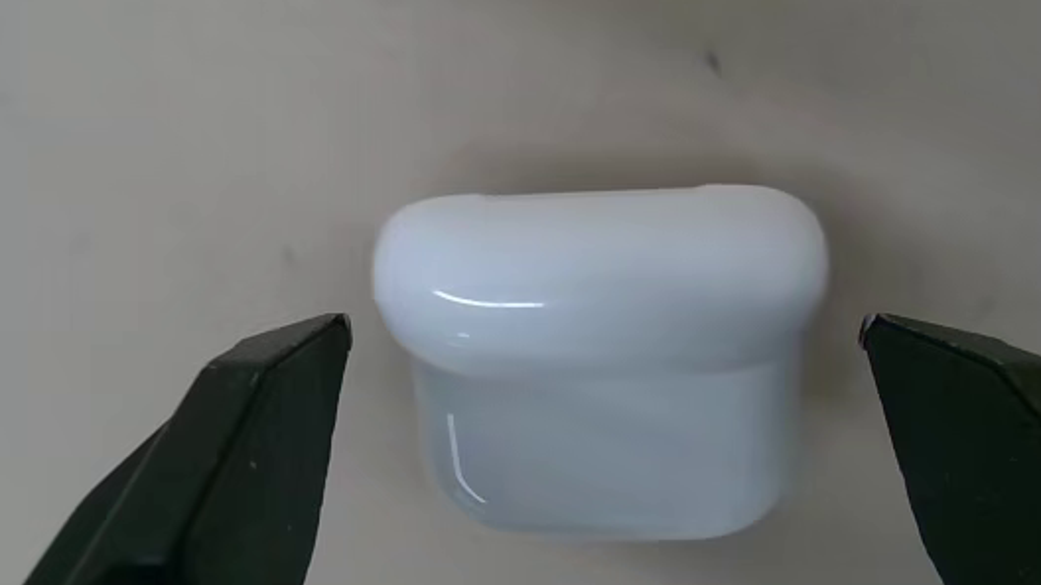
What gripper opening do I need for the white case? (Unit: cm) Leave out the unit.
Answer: 4.6
